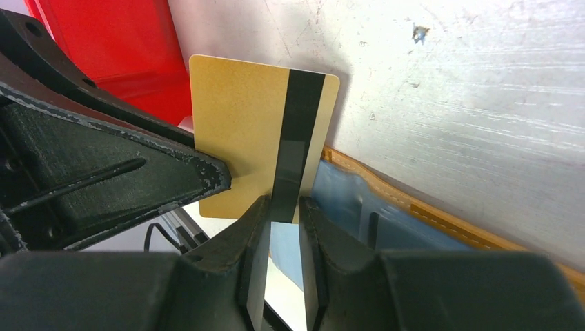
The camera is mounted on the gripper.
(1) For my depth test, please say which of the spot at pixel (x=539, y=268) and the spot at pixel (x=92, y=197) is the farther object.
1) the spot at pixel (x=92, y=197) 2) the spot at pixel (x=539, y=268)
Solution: 1) the spot at pixel (x=92, y=197)
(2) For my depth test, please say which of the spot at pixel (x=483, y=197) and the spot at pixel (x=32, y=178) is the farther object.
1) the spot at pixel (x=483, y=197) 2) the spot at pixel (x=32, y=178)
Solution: 2) the spot at pixel (x=32, y=178)
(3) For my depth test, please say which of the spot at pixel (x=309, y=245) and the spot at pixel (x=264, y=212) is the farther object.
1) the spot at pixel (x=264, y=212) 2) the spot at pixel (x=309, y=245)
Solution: 1) the spot at pixel (x=264, y=212)
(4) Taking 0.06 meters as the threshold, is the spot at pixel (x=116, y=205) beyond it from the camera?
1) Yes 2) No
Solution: 1) Yes
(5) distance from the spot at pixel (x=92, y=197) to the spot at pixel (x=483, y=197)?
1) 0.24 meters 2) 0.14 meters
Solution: 2) 0.14 meters
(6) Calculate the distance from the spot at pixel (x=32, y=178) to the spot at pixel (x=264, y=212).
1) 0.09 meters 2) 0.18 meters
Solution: 1) 0.09 meters
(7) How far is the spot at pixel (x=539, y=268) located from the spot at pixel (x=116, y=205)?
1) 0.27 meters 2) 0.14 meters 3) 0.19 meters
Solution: 2) 0.14 meters
